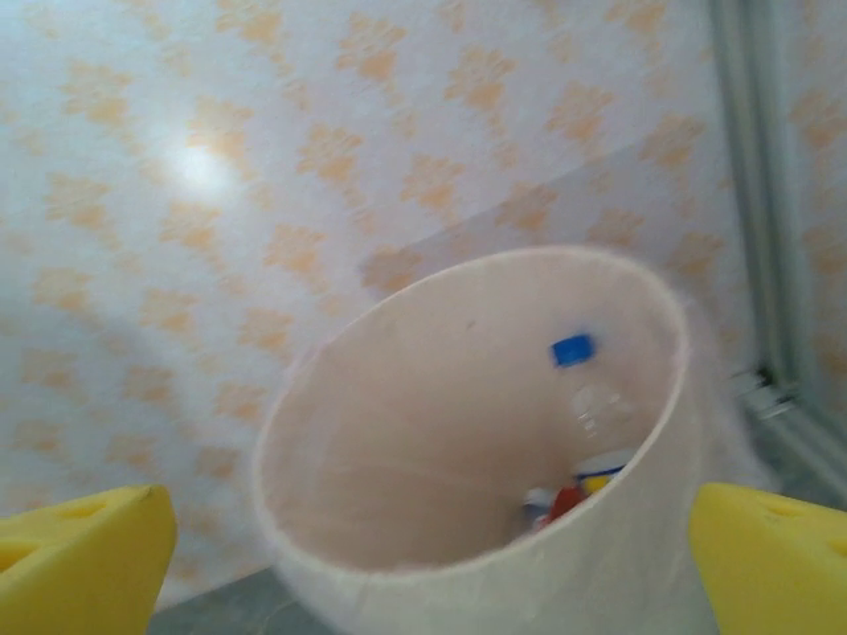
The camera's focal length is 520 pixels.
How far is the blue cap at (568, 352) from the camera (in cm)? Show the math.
Real span ≈ 3.1 cm
Endpoints: (553, 358), (593, 343)
Span in pixels = sqrt((593 - 553)^2 + (358 - 343)^2) = 43 px
Distance = focal length * real span / span in pixels = 520 * 3.1 / 43 = 37.5 cm
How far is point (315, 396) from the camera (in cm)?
38.0
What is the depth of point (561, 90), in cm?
44.2
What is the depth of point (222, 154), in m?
0.440
